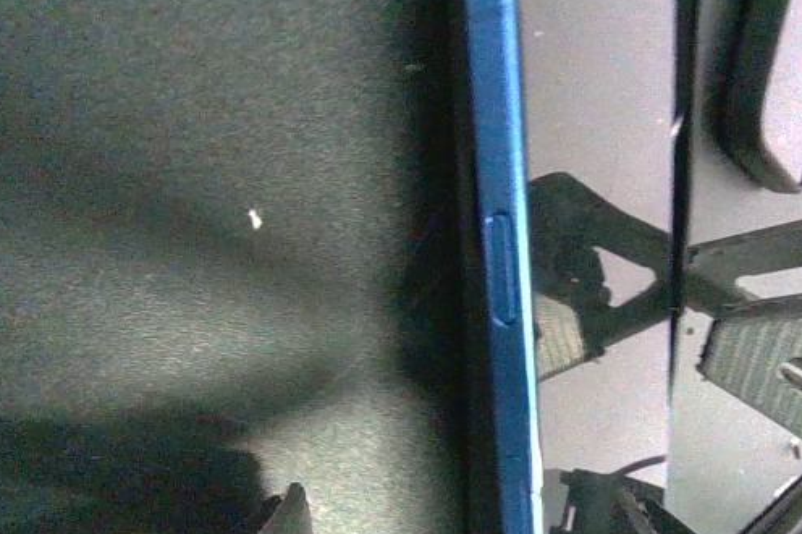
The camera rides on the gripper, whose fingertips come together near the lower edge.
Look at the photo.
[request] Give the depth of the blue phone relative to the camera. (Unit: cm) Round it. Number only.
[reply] 10
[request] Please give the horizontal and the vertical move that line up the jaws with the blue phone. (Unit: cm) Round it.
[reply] right 1, then up 2
